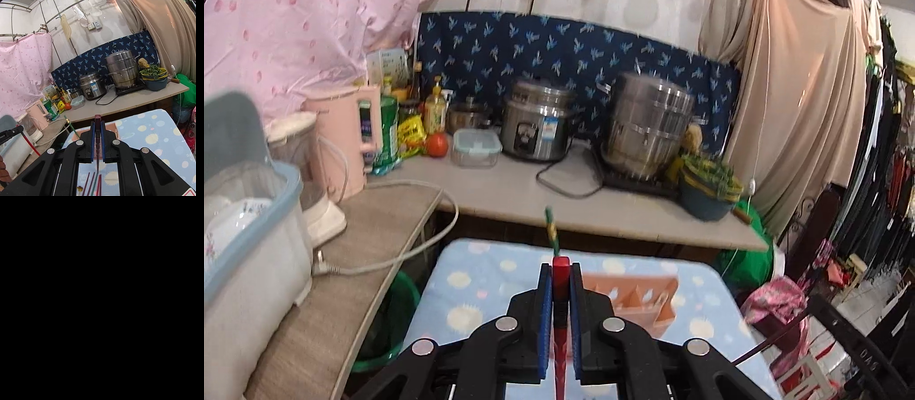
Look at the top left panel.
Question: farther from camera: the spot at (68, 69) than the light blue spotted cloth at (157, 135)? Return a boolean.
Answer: True

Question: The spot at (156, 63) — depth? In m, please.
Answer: About 0.839 m from the camera.

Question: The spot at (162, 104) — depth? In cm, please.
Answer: Looks like 68.2 cm.

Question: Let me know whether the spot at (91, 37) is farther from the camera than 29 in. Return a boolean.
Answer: True

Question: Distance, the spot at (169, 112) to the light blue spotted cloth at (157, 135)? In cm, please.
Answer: approx 57.2 cm

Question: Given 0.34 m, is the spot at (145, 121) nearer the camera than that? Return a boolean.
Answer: False

